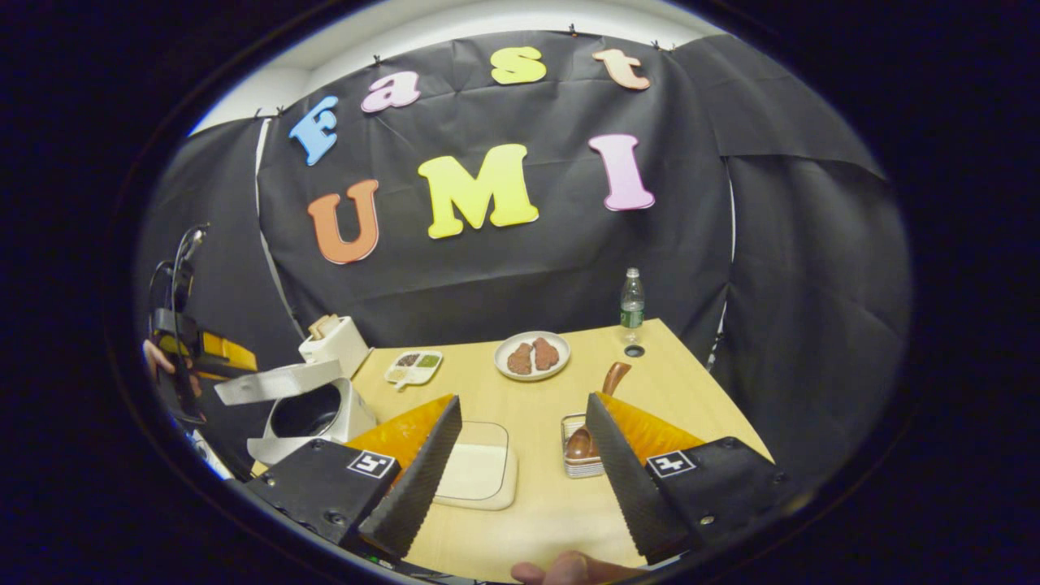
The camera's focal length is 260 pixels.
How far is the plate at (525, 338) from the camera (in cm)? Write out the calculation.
Physical span ~ 20.2 cm
Edges: (494, 355), (569, 355)
Span in the image = 569 - 494 = 75 px
Depth = focal length * physical span / span in the image = 260 * 20.2 / 75 = 70.0 cm
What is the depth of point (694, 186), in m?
0.730
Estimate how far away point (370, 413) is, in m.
0.452
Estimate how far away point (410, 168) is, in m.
0.722
